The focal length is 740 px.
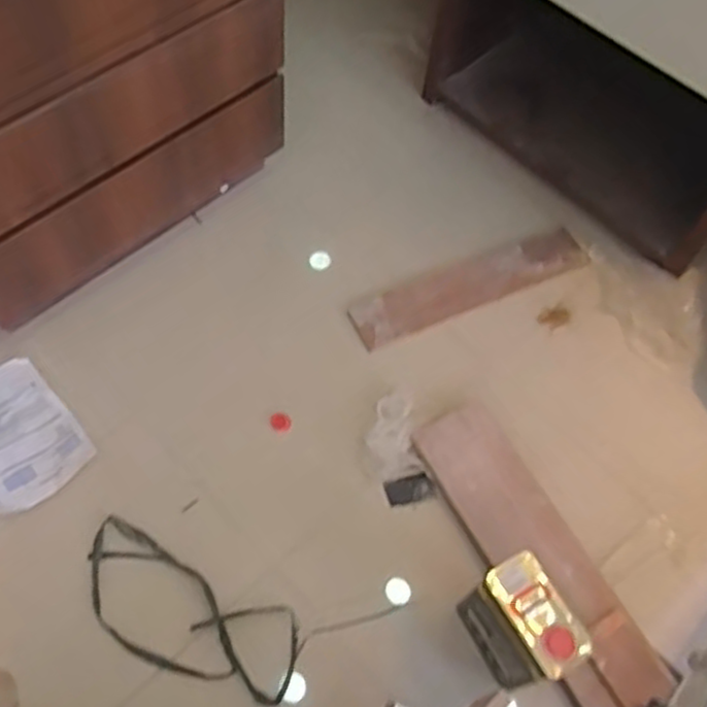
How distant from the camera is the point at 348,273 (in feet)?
5.344

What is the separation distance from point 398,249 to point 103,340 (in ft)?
2.216

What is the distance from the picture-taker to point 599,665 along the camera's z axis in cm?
124.1

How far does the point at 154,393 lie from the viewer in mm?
1462

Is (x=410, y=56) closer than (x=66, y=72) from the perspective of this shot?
No

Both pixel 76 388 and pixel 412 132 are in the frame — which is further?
pixel 412 132

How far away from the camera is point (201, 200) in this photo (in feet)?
5.369

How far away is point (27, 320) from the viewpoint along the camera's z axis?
1533mm

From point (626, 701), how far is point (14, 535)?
108.0 centimetres

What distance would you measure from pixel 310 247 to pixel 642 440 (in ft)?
2.730

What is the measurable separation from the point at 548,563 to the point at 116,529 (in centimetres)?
79.3

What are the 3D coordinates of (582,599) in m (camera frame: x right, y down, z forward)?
(0.410, 0.440, 1.321)

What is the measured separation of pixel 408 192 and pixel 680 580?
40.41 inches

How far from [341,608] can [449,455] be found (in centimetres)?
35.0

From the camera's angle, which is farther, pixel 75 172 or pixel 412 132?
pixel 412 132

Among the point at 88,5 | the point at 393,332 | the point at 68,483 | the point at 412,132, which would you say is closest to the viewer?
the point at 88,5

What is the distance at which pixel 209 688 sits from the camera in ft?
4.008

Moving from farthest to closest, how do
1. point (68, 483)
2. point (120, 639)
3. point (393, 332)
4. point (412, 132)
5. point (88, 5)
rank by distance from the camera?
point (412, 132) → point (393, 332) → point (68, 483) → point (120, 639) → point (88, 5)

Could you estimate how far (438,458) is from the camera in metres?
1.429

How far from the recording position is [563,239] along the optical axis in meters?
1.748

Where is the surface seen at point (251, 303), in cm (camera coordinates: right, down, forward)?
(-21.7, -10.7, 157.8)

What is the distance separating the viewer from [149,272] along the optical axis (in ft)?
5.249

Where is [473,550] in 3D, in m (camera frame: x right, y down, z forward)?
(0.224, 0.368, 1.376)
